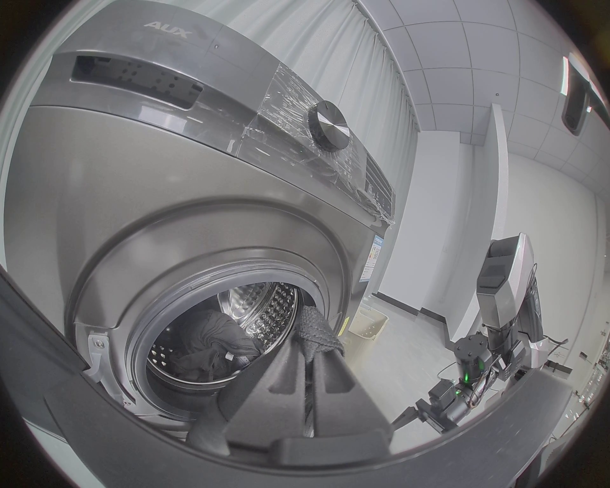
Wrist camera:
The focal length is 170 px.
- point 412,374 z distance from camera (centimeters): 77.6
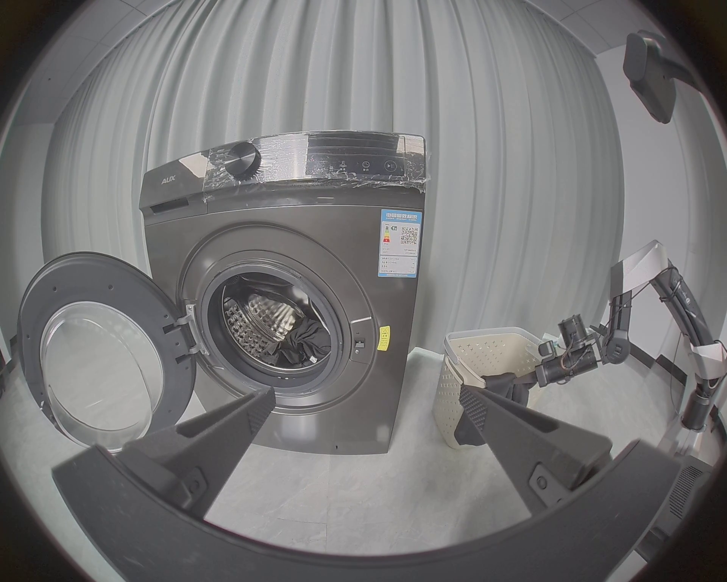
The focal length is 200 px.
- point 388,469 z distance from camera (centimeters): 47.7
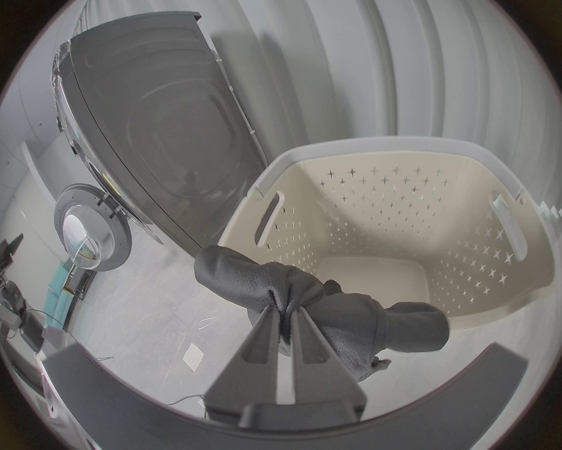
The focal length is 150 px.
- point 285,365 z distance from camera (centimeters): 30.7
